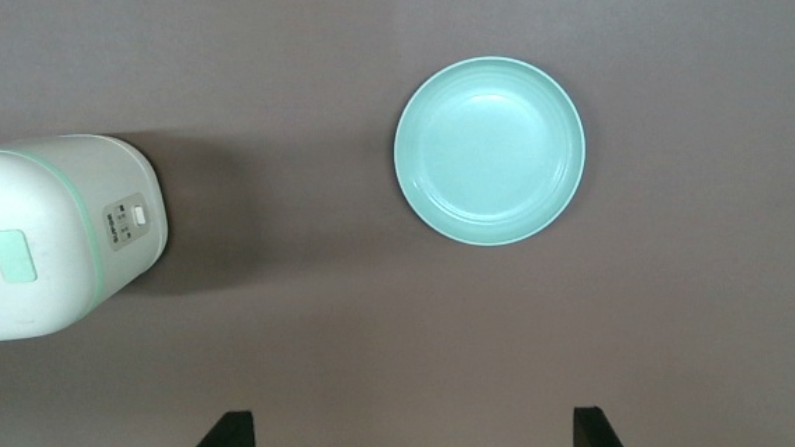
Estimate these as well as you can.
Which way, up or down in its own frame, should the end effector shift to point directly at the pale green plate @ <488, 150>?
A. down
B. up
B
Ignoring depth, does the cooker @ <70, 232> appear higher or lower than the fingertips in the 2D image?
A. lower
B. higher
B
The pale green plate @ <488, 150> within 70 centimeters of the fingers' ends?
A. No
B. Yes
B
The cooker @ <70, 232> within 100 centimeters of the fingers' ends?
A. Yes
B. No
A
